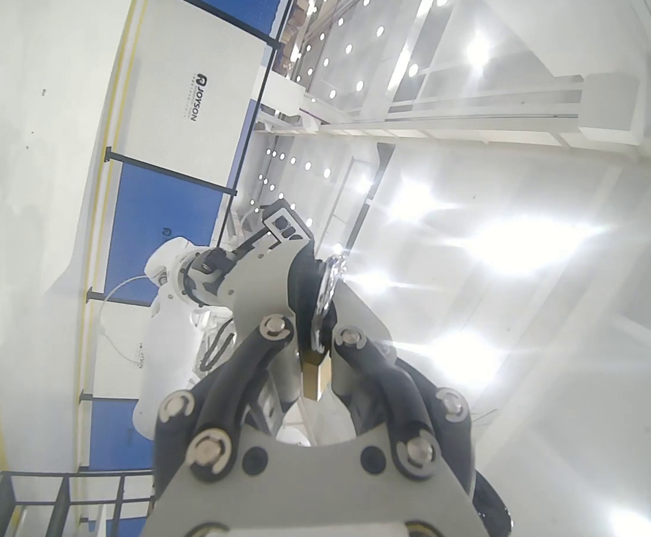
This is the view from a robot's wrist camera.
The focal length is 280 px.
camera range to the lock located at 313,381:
11 centimetres
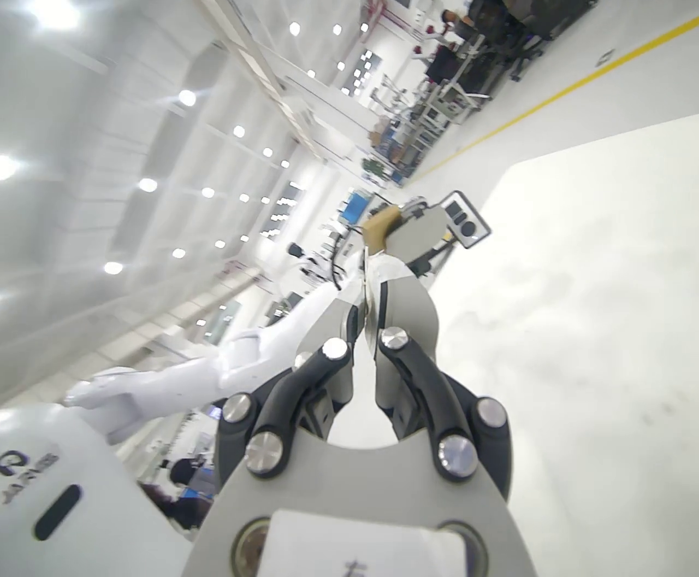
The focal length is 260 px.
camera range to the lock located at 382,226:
21 centimetres
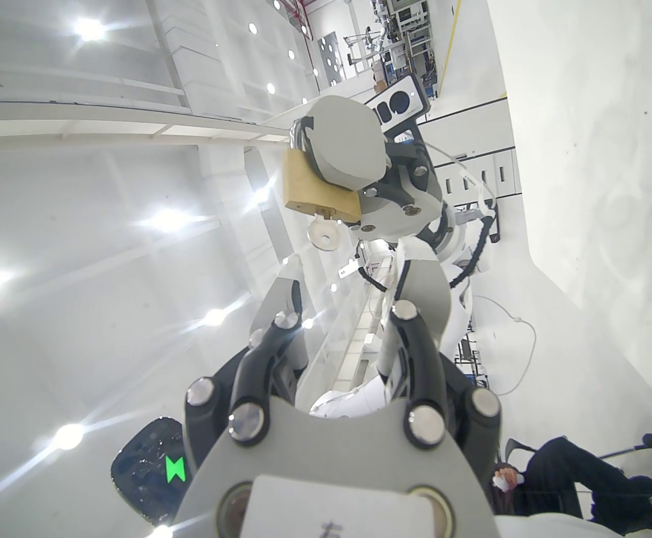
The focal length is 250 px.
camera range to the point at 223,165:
399 centimetres
